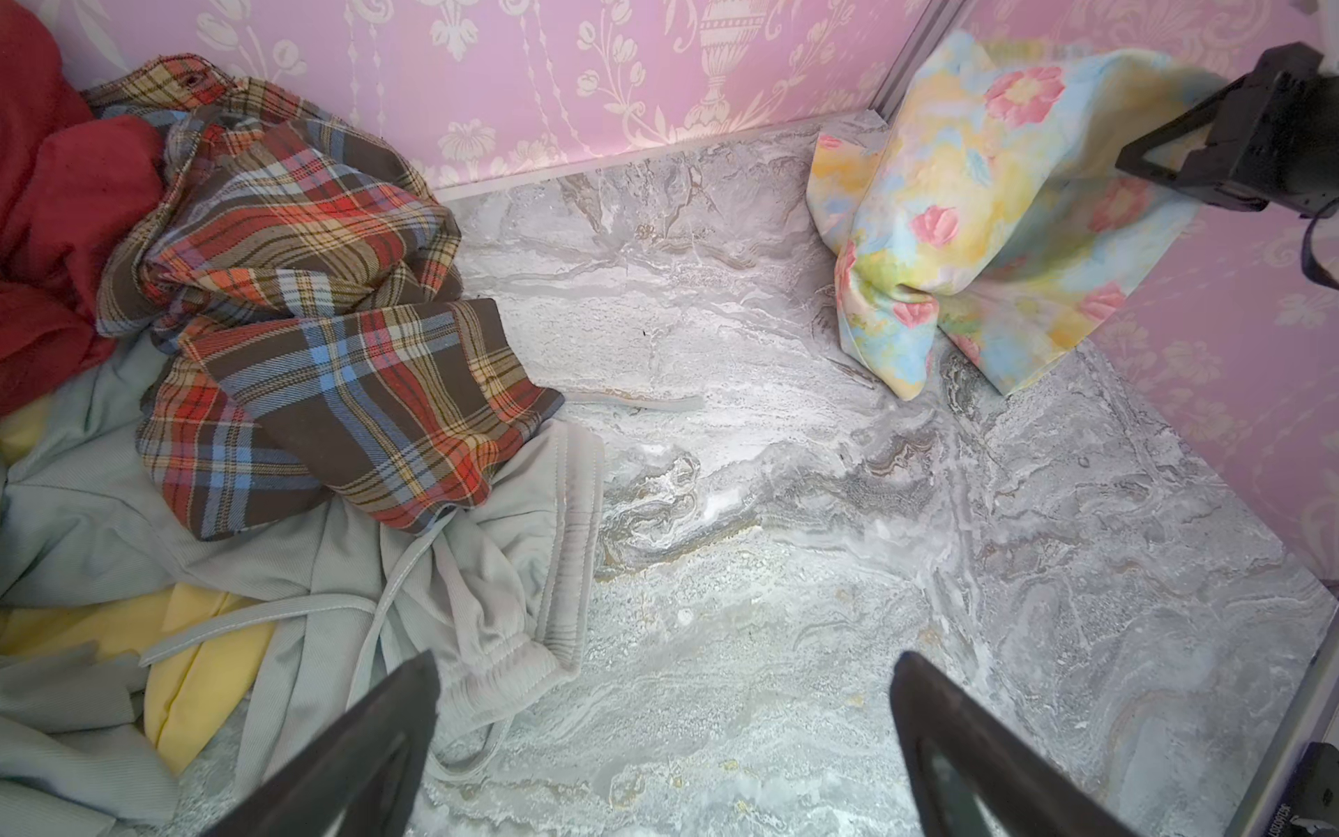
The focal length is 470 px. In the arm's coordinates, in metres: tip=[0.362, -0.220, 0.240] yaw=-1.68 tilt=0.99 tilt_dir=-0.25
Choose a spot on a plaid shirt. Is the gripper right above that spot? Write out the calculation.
Plaid shirt: pixel (341, 381)
Spot straight below the gripper: (581, 688)
Gap right in the picture ~ -0.137 m
Gap up in the picture ~ 0.128 m
Picture right, in the arm's axes = (cos(yaw), sin(yaw)) = (cos(-1.68), sin(-1.68)) = (-0.109, -0.994)
Picture up, in the arm's axes = (-sin(yaw), cos(yaw)) = (0.994, -0.109)
Move = gap right * picture right + gap up * picture up = -0.137 * (-0.109, -0.994) + 0.128 * (0.994, -0.109) = (0.142, 0.122) m
Goal = tip + move = (0.362, -0.220) + (0.142, 0.122) = (0.504, -0.098) m
Length of the move = sqrt(0.142**2 + 0.122**2) = 0.187 m
Lined up (within 0.02 m)? 0.187 >= 0.02, so no
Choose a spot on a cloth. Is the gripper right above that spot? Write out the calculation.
Cloth: pixel (987, 228)
Spot straight below the gripper: (581, 688)
Gap right in the picture ~ 0.297 m
Gap up in the picture ~ 0.304 m
Picture right, in the arm's axes = (cos(yaw), sin(yaw)) = (cos(-1.68), sin(-1.68)) = (-0.109, -0.994)
Picture up, in the arm's axes = (-sin(yaw), cos(yaw)) = (0.994, -0.109)
Move = gap right * picture right + gap up * picture up = 0.297 * (-0.109, -0.994) + 0.304 * (0.994, -0.109) = (0.270, -0.328) m
Goal = tip + move = (0.362, -0.220) + (0.270, -0.328) = (0.632, -0.548) m
Length of the move = sqrt(0.270**2 + (-0.328)**2) = 0.425 m
Lined up (within 0.02 m)? 0.425 >= 0.02, so no
